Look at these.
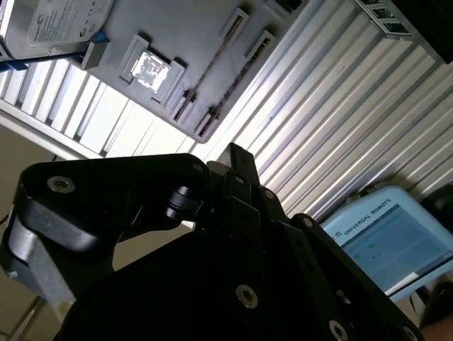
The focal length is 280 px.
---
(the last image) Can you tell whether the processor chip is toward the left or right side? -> left
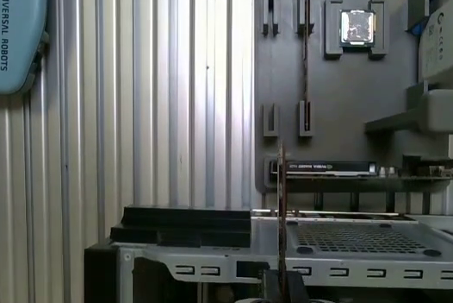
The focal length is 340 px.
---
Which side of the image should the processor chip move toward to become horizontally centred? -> left
